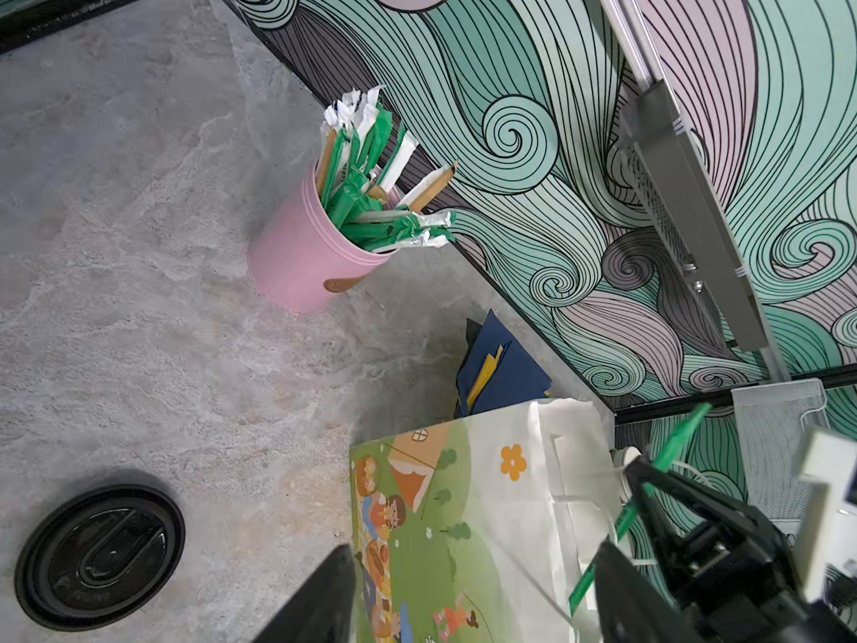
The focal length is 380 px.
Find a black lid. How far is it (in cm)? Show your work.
Position in the image: (99, 559)
Endpoints: (67, 502), (131, 611)
Apparent size = sqrt((131 - 67)**2 + (611 - 502)**2) = 126 px
Real size ~ 8.7 cm
Depth = focal length * real size / apparent size = 380 * 8.7 / 126 = 26.2 cm
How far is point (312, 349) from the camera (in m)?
0.45
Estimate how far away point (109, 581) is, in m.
0.26
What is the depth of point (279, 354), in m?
0.42
